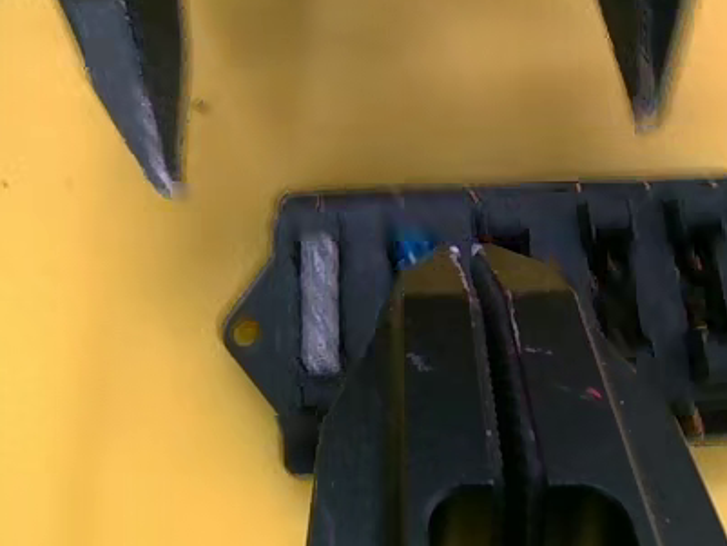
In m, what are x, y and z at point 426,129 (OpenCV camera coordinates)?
(0.013, -0.029, 0.144)

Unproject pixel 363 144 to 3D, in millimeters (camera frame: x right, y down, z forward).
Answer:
(0, -26, 144)

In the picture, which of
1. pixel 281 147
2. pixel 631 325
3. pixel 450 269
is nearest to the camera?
pixel 450 269

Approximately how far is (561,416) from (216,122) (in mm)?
101

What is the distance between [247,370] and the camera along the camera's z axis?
0.125 metres

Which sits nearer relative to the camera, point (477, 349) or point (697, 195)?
point (477, 349)

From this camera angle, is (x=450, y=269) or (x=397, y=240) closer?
(x=450, y=269)

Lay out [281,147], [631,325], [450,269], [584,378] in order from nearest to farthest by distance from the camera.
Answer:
[584,378] < [450,269] < [631,325] < [281,147]

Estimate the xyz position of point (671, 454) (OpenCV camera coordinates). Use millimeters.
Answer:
(27, 16, 63)

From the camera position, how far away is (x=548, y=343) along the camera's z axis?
0.069m

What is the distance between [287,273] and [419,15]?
0.069 meters

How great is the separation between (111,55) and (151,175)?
18mm

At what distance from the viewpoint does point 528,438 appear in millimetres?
62

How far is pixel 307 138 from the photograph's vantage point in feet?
0.470

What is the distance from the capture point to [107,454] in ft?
0.424

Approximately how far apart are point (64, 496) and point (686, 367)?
106 millimetres

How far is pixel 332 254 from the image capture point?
0.368ft

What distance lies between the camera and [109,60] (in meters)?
0.102

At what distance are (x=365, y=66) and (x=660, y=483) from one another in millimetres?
108

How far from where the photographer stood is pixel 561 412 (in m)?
0.063

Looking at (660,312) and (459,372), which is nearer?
(459,372)

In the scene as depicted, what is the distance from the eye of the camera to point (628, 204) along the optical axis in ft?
0.386

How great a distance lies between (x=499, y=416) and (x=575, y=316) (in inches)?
0.53
